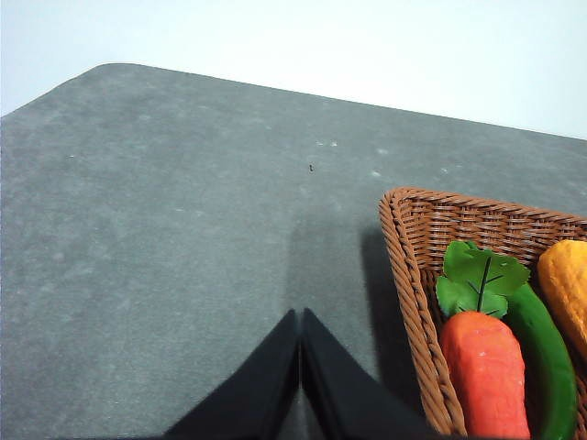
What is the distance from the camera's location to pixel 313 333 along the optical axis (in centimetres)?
10.9

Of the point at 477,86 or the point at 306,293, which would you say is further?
the point at 477,86

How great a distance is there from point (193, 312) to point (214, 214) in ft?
0.39

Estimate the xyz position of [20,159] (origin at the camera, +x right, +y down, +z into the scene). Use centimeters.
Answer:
(-26.9, -5.6, 39.6)

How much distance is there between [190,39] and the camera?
2.264 feet

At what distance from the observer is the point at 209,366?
246 mm

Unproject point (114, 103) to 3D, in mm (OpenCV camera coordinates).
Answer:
(-250, -153, 549)

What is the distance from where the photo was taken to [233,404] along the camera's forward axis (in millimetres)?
76

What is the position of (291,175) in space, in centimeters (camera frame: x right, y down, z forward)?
(-1.6, -4.9, 46.3)

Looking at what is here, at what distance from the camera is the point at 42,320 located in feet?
0.83

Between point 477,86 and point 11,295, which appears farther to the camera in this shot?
point 477,86

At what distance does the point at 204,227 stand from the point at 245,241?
0.04m

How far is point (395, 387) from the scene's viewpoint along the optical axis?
25.4 centimetres

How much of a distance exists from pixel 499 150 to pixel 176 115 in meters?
0.48

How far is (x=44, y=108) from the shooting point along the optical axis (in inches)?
19.61

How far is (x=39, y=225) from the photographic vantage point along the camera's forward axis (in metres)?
0.32

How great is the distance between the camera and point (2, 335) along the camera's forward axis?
239 millimetres

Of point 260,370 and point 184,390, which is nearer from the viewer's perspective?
point 260,370

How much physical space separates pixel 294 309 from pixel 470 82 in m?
0.59

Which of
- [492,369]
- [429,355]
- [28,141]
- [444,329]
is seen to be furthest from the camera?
[28,141]

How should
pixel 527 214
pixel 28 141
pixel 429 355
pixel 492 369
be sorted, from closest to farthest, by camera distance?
pixel 429 355 → pixel 492 369 → pixel 527 214 → pixel 28 141

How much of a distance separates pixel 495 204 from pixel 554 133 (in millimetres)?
545

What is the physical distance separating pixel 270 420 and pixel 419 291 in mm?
169
